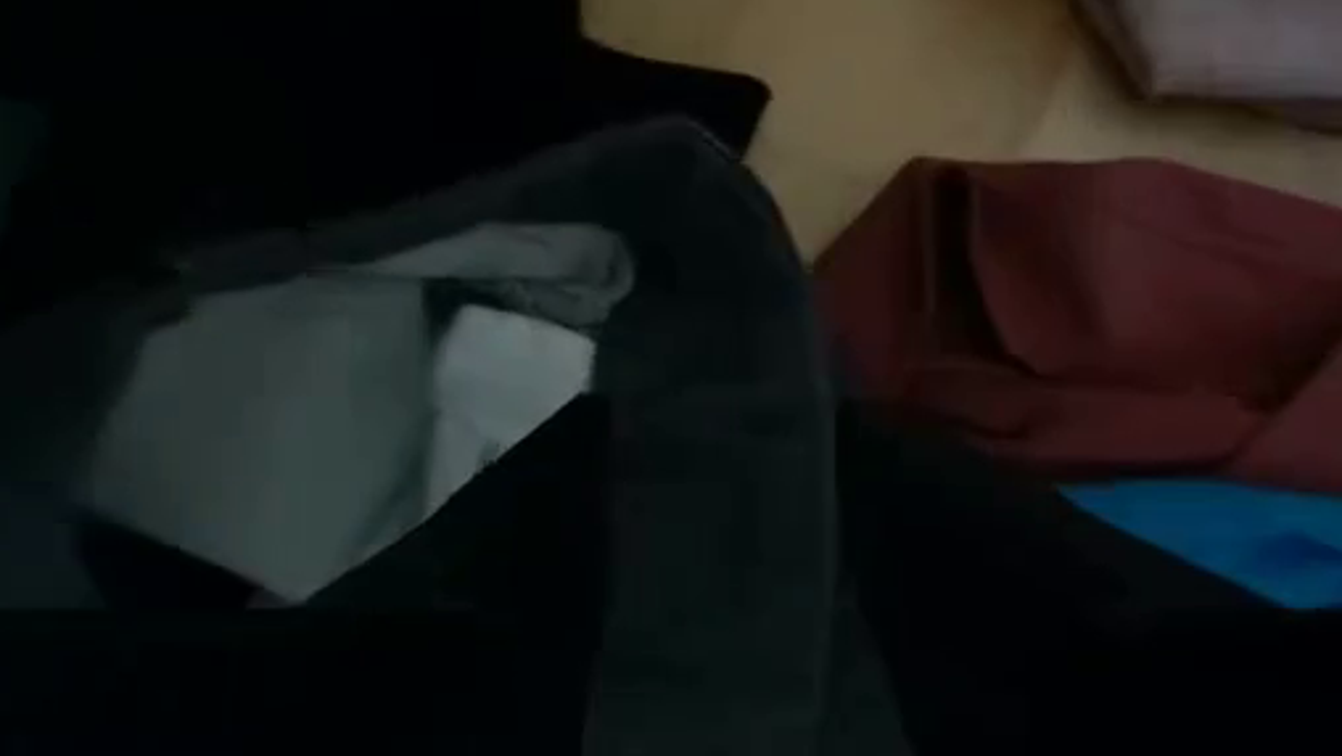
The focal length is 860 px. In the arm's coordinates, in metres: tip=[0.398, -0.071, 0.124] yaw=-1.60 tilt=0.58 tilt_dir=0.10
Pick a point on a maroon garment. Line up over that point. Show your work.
Maroon garment: pixel (1153, 318)
Where the gripper would land: (730, 448)
Offset right in the picture ≈ 0.089 m
Offset up in the picture ≈ 0.028 m
Picture right, in the arm's axes = (cos(yaw), sin(yaw)) = (cos(-1.60), sin(-1.60)) = (-0.029, -1.000)
Picture up, in the arm's axes = (-sin(yaw), cos(yaw)) = (1.000, -0.029)
Move = offset right * picture right + offset up * picture up = 0.089 * (-0.029, -1.000) + 0.028 * (1.000, -0.029) = (0.025, -0.090) m
New position = tip + move = (0.398, -0.071) + (0.025, -0.090) = (0.423, -0.161) m
Distance to move = sqrt(0.025^2 + (-0.090)^2) = 0.093 m
Lined up before the move (within 0.02 m)? 0.093 >= 0.02, so no
